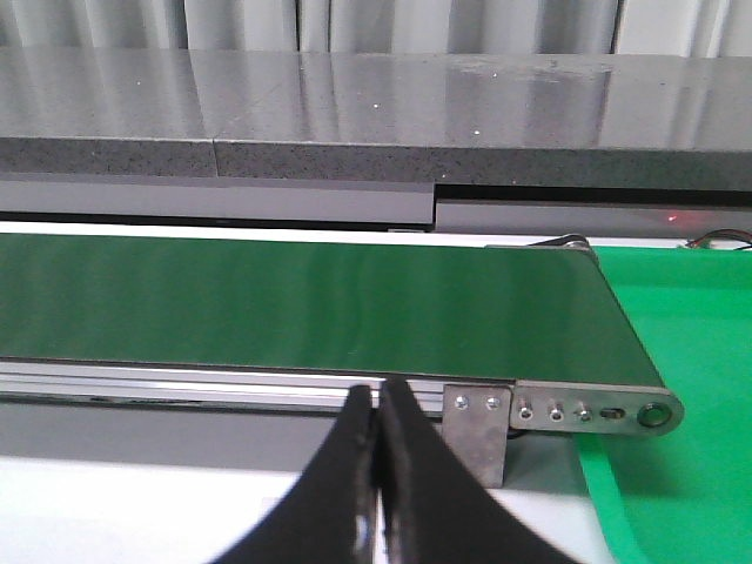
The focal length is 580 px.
How much should the hand move in the plane at right angles to the fingers to point right at the green tray seen at (x=672, y=494)? I need it in cm. Answer: right 15.3 and down 14.7
How far forward must the end effector still travel before its fingertips draw level with the green tray seen at (x=672, y=494)? I need it in cm. Leave out the unit. Answer: 14.9
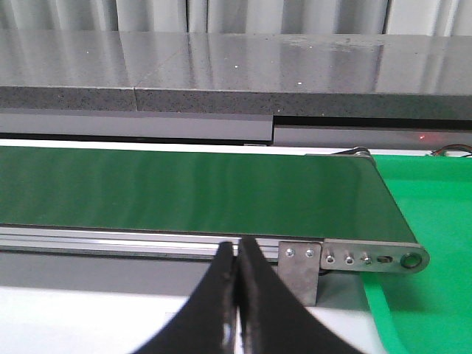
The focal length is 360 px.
How much should the hand move in the plane at right angles to the fingers to point right at the green tray seen at (x=422, y=310)? I need it in cm. Answer: right 15.3 and down 14.7
How far forward must the end effector still travel before its fingertips draw level with the green tray seen at (x=422, y=310)? I need it in cm. Leave out the unit. Answer: 14.8
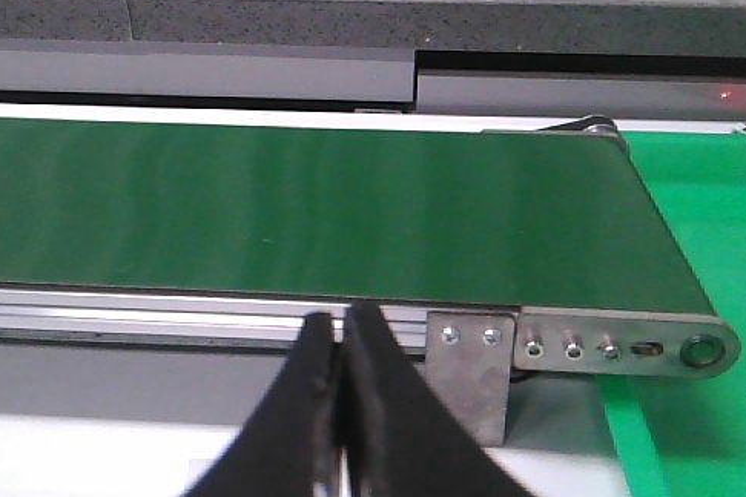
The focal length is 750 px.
How much should the hand move in the plane at right angles to the fingers to point right at the green tray seen at (x=726, y=454)? I need it in cm. Answer: right 15.3 and down 14.7
How far forward must the end effector still travel before its fingertips draw level with the green tray seen at (x=726, y=454)? I need it in cm. Leave out the unit. Answer: 14.8
